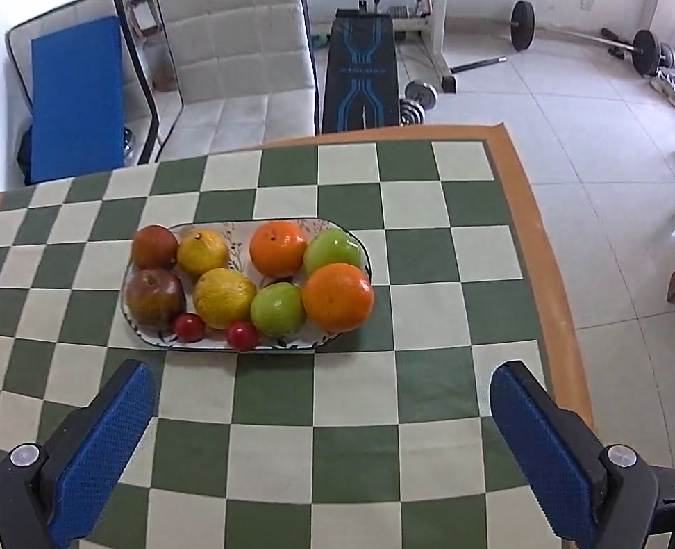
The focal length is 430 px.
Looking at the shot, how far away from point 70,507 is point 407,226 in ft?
1.546

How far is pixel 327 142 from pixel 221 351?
32.5cm

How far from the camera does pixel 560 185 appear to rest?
4.843 ft

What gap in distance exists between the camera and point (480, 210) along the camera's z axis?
0.510 meters

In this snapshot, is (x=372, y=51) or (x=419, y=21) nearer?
(x=372, y=51)

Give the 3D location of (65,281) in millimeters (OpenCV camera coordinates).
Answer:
(-359, 15, 486)

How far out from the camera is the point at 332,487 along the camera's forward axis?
35.9 centimetres

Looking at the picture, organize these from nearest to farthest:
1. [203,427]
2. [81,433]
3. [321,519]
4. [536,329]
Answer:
[81,433] < [321,519] < [203,427] < [536,329]

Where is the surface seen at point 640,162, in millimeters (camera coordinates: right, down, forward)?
(1380, -475, 1534)

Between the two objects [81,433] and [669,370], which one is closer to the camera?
[81,433]

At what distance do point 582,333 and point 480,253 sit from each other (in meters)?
0.941

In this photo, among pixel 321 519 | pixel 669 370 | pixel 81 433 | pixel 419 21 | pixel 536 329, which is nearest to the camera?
pixel 81 433

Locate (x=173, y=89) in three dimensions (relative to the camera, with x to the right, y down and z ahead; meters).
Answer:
(-0.841, -0.938, 1.935)

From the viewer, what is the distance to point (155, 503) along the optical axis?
13.78 inches

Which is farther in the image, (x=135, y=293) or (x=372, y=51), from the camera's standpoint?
(x=372, y=51)

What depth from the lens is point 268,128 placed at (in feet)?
3.477

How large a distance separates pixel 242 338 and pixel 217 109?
3.069ft

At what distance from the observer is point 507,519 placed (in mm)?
330

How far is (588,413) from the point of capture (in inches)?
14.52

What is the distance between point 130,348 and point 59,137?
84.5 cm

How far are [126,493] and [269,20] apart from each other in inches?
42.39

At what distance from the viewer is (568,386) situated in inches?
15.32

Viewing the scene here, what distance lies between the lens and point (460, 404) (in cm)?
39.2
